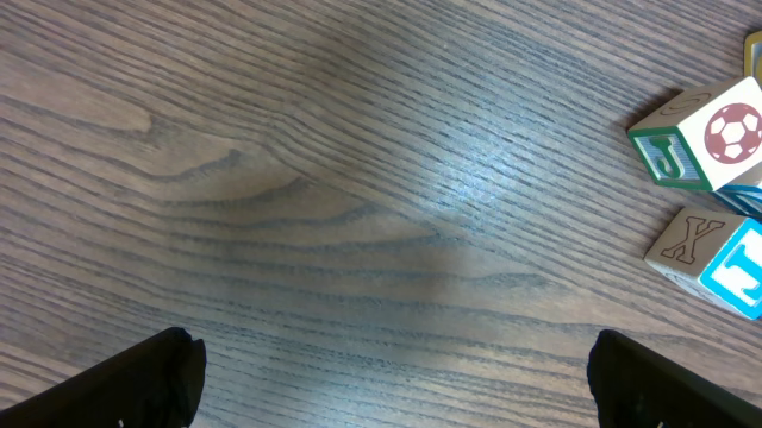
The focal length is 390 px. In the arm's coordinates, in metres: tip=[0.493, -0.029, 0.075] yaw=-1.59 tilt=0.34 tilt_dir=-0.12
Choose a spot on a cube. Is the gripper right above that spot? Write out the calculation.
Cube: pixel (697, 140)
Going straight down, the gripper lands at: (374, 270)
Gap right in the image ≈ 0.114 m
Gap up in the image ≈ 0.056 m
Image right, in the arm's axes = (cos(yaw), sin(yaw)) = (cos(-1.59), sin(-1.59)) = (-0.019, -1.000)
Image up, in the arm's axes = (-sin(yaw), cos(yaw)) = (1.000, -0.019)
Move = gap right × image right + gap up × image up = 0.114 × (-0.019, -1.000) + 0.056 × (1.000, -0.019) = (0.054, -0.115) m
Goal = tip + move = (0.493, -0.029) + (0.054, -0.115) = (0.547, -0.144) m
Distance to move = √(0.054² + (-0.115)²) = 0.127 m
Lined up (within 0.02 m)? 0.127 ≥ 0.02, so no
